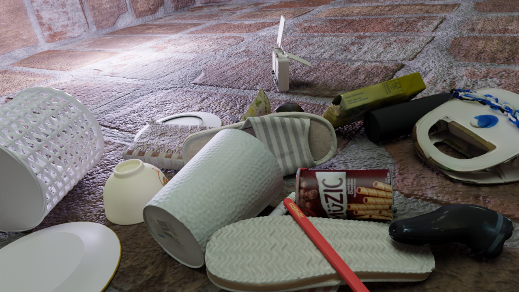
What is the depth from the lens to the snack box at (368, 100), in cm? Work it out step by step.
Edge pixels: (322, 116), (424, 81)
True span across the view ≈ 21.4 cm
Apparent span = √((424 − 322)² + (116 − 81)²) = 108 px
Focal length ≈ 370 px
Distance from the camera = focal length × true span ÷ apparent span = 370 × 21.4 ÷ 108 = 73.3 cm
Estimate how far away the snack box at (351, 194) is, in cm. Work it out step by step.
Edge pixels: (295, 195), (393, 196)
True span across the view ≈ 13.1 cm
Apparent span = √((393 − 295)² + (196 − 195)²) = 98 px
Distance from the camera = focal length × true span ÷ apparent span = 370 × 13.1 ÷ 98 = 49.5 cm
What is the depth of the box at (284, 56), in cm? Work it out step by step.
Edge pixels: (281, 15), (311, 67)
True span across the view ≈ 16.4 cm
Apparent span = √((311 − 281)² + (67 − 15)²) = 60 px
Distance from the camera = focal length × true span ÷ apparent span = 370 × 16.4 ÷ 60 = 101.1 cm
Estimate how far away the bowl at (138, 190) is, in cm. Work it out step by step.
Edge pixels: (148, 163), (112, 222)
True span across the view ≈ 11.7 cm
Apparent span = √((148 − 112)² + (222 − 163)²) = 69 px
Distance from the camera = focal length × true span ÷ apparent span = 370 × 11.7 ÷ 69 = 62.7 cm
